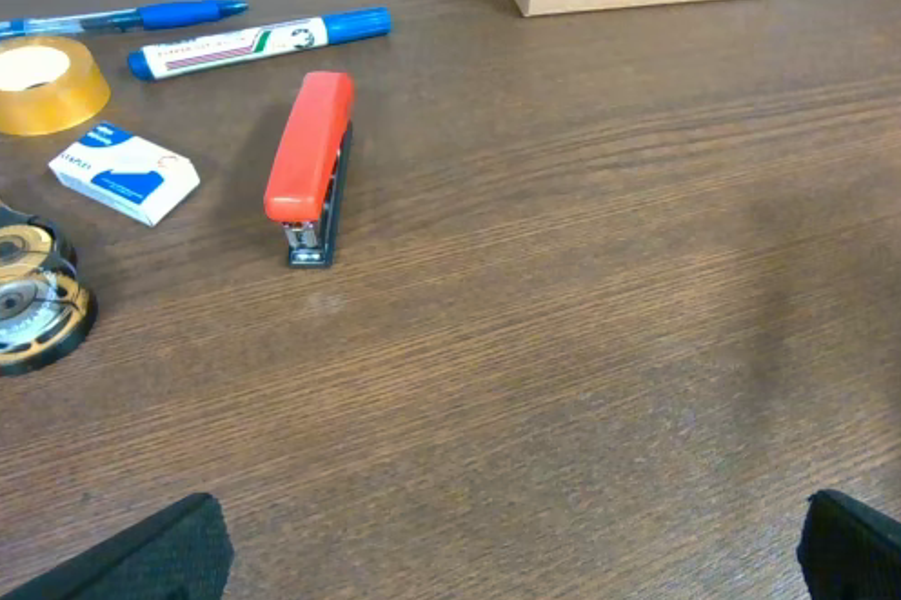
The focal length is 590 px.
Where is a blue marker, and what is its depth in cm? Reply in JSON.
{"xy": [160, 60], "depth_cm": 29.9}
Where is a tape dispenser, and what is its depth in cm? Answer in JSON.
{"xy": [22, 306], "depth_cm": 21.1}
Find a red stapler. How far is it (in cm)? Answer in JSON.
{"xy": [306, 184], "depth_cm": 22.1}
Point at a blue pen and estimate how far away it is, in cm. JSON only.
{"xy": [177, 13], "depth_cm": 32.9}
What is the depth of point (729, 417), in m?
0.23
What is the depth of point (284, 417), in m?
0.21
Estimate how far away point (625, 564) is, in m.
0.19
